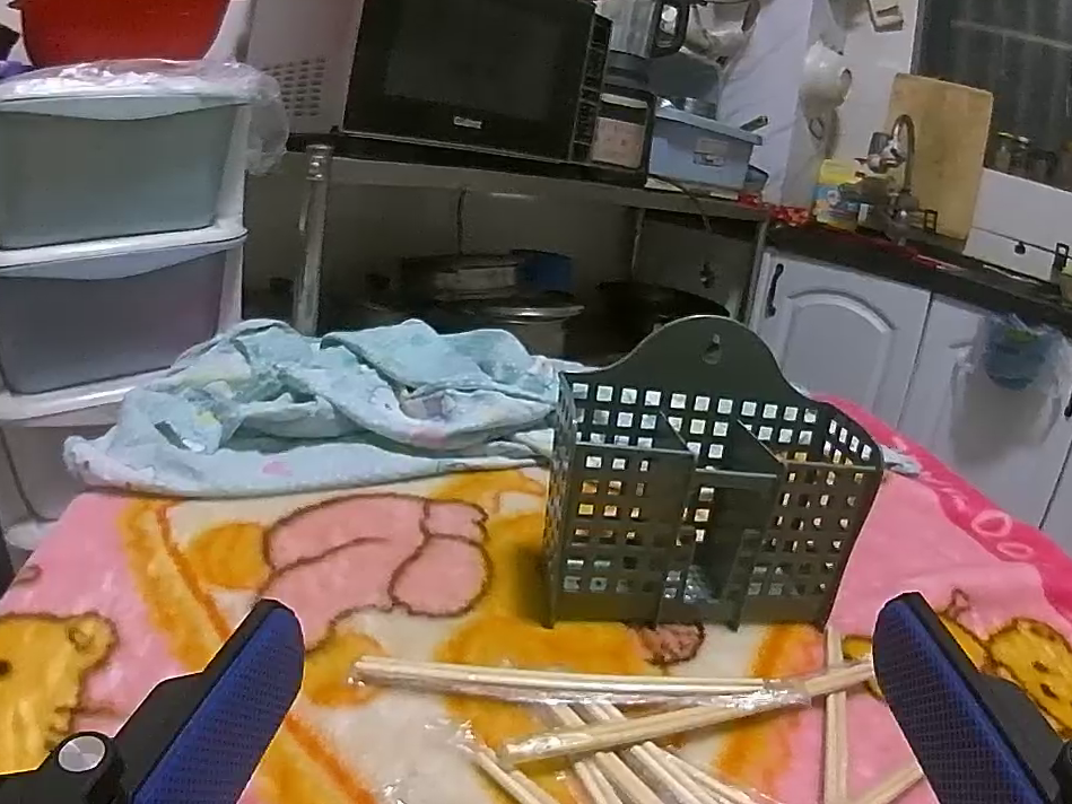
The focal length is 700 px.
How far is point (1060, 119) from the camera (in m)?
1.586
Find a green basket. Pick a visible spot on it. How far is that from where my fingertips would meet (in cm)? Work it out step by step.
Where the fingertips would meet: pixel (575, 604), depth ≈ 13.1 cm
Green basket: pixel (712, 491), depth ≈ 36.3 cm
Ahead = object depth − fingertip depth = 36.3 − 13.1 = 23.2 cm
Right of the fingertips ≈ 7.2 cm
Down from the fingertips ≈ 0.2 cm
Distance = √(ahead² + right² + down²) = √(23.2² + 7.2² + 0.2²) = 24.3 cm
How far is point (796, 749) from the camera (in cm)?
29.3
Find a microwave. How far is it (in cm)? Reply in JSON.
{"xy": [398, 47], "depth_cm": 72.9}
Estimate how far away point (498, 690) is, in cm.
30.0
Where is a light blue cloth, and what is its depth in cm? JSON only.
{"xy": [267, 410], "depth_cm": 46.7}
